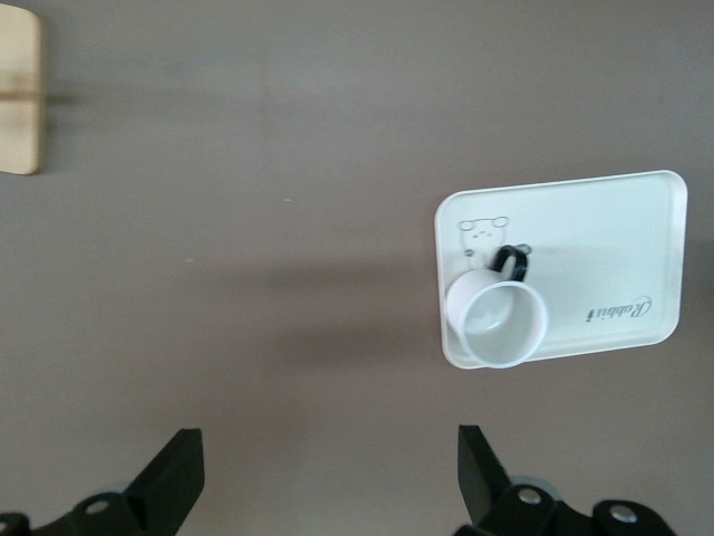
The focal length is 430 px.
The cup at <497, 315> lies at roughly 53.5 centimetres from the camera.
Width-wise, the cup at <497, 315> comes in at 9.1 centimetres.
